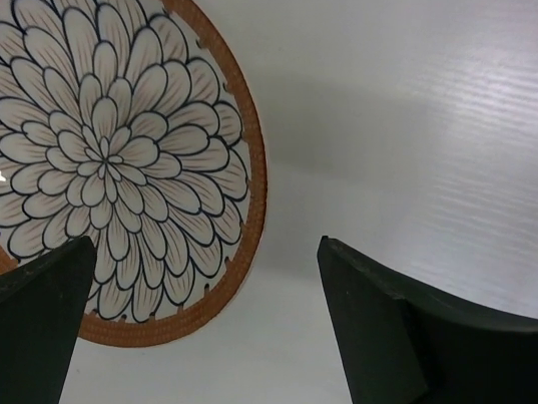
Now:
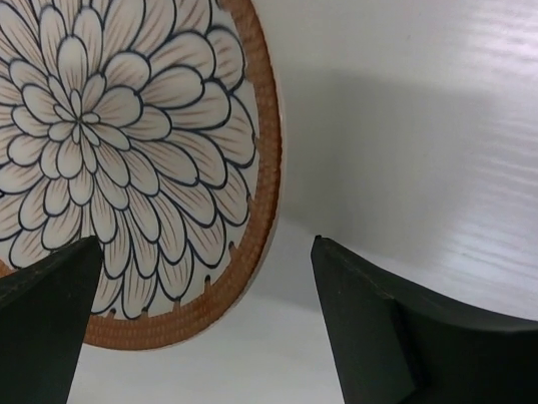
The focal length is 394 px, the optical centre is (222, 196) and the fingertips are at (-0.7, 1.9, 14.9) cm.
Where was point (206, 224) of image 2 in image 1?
[206, 243]
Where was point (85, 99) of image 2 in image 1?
[112, 145]
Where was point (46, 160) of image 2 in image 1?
[72, 191]
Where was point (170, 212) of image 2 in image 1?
[176, 234]
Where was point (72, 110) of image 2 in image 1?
[100, 153]
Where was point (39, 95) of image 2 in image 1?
[73, 139]
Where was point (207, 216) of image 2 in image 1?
[207, 238]
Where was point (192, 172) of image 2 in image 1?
[196, 204]
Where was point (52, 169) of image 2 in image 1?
[77, 199]
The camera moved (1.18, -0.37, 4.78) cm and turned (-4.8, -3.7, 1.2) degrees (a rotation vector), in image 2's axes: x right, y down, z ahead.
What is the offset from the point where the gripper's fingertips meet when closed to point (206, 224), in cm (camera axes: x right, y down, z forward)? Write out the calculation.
Match in image 1: (206, 243)
Lens distortion: small
With the camera's turn undone = (206, 243) rotated by (4.8, 3.7, -1.2) degrees = (232, 210)
Shift in x = 232 - 206 = 26 px
Pixels from centre = 232 - 222 = 10 px
Depth = (focal length * move right - pixels from centre * move ahead) / shift = (394 * 1.18 - 10 * 4.78) / 26 = (464.92 - 47.8) / 26 = 417.12 / 26 = 16.0 cm
Right of the camera = (x - centre x) * depth / focal length = (206 - 222) * 16.0 / 394 = -0.6 cm
Down from the camera = (y - centre y) * depth / focal length = (224 - 196) * 16.0 / 394 = 1.1 cm
Offset = (right, down, depth) - fingertips = (-0.6, 1.1, 16.0) - (-0.7, 1.9, 14.9) = (0.1, -0.8, 1.1) cm
Between the fingers? maybe
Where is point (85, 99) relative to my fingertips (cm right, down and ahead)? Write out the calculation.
Match in image 1: (112, 145)
Lens distortion: small
With the camera's turn undone = (112, 145) rotated by (4.8, 3.7, -1.2) degrees = (136, 114)
Shift in x = 136 - 85 = 51 px
Pixels from centre = 136 - 222 = -86 px
Depth = (focal length * move right - pixels from centre * move ahead) / shift = (394 * 1.18 - (-86) * 4.78) / 51 = (464.92 - (-411.08)) / 51 = 876 / 51 = 17.2 cm
Right of the camera = (x - centre x) * depth / focal length = (85 - 222) * 17.2 / 394 = -6.0 cm
Down from the camera = (y - centre y) * depth / focal length = (99 - 196) * 17.2 / 394 = -4.2 cm
Offset = (right, down, depth) - fingertips = (-6.0, -4.2, 17.2) - (-0.7, 1.9, 14.9) = (-5.3, -6.1, 2.3) cm
Between the fingers? no
